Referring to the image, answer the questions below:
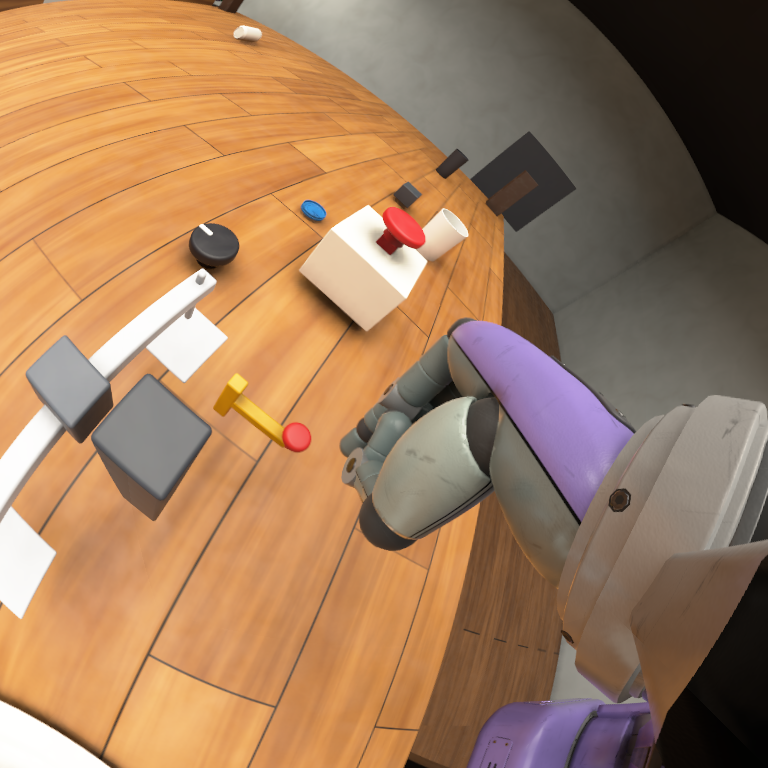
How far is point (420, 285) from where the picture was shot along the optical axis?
0.62 metres

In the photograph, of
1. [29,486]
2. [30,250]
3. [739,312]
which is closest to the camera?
[29,486]

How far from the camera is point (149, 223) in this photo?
299 mm

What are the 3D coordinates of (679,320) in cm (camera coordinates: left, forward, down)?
(-321.1, 258.5, -69.0)

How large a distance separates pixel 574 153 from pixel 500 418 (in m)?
4.91

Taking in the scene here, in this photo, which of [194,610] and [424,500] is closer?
[424,500]

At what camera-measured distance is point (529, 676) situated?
1.36m

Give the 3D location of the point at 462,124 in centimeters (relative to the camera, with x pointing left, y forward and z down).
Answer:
(-102.7, 336.9, -339.4)

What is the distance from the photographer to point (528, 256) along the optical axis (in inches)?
170.96

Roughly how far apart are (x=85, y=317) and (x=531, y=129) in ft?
15.82

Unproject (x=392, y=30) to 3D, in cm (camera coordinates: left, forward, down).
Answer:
(-11.1, 260.5, -462.2)

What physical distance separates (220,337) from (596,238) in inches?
202.08

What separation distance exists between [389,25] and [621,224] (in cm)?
417.2

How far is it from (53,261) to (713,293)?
4.53 metres

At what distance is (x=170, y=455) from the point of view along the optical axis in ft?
0.26

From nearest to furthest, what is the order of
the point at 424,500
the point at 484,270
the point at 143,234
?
the point at 424,500 → the point at 143,234 → the point at 484,270

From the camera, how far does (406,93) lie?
10.676 ft

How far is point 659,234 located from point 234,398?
18.012 feet

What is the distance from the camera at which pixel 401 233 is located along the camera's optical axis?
1.165 feet

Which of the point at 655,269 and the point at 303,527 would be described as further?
the point at 655,269

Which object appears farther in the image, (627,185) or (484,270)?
(627,185)

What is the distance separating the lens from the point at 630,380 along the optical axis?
2.80 m

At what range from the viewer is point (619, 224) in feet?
11.40
